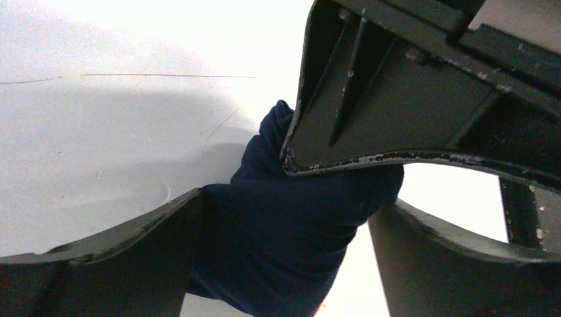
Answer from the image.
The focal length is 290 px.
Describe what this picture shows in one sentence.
A black gripper is up against a crumpled piece of dark navy fabric over a white surface.
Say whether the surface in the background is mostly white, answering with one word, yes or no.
Yes
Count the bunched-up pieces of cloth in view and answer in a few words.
One piece
Between the point at column 369, row 257 and the navy underwear at column 280, row 266, which is further from where the shot was taken?
point at column 369, row 257
